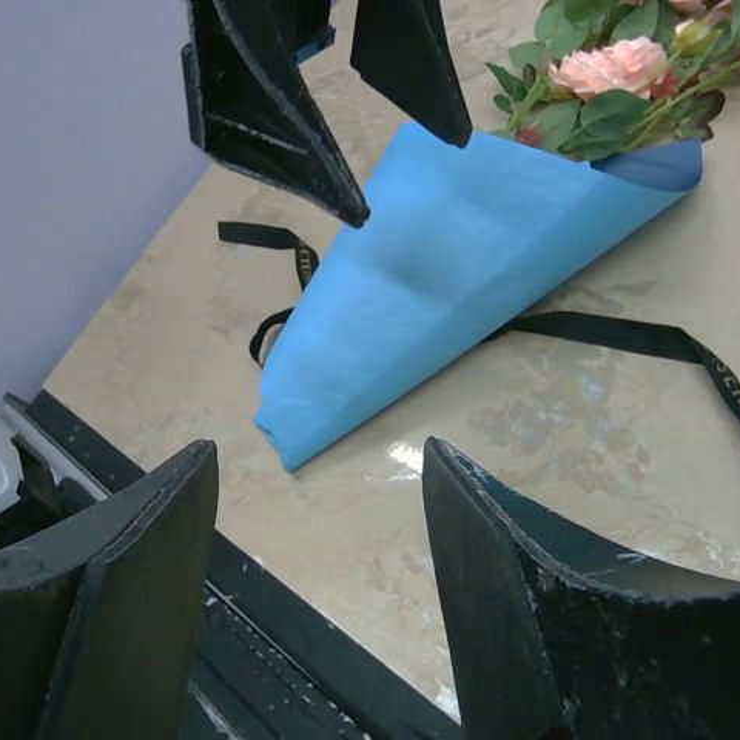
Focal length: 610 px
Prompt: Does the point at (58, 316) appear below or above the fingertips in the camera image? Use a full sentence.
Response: The point at (58, 316) appears above the fingertips in the camera image.

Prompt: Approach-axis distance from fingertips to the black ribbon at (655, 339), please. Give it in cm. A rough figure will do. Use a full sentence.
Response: Measured along the approach axis, the fingertips are short of the black ribbon at (655, 339) by 22 centimetres.

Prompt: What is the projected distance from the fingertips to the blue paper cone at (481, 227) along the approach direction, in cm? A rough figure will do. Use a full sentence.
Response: The gripper's remaining advance to be level with the blue paper cone at (481, 227) is 27 centimetres.

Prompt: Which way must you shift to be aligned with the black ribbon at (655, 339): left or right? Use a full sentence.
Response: Relative to the end effector, the black ribbon at (655, 339) falls on the right.

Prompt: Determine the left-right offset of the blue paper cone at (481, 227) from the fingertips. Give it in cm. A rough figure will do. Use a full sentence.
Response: The sideways correction needed to align the end effector with the blue paper cone at (481, 227) is 11 centimetres to the right.

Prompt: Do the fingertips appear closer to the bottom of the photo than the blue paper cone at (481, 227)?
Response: Yes.

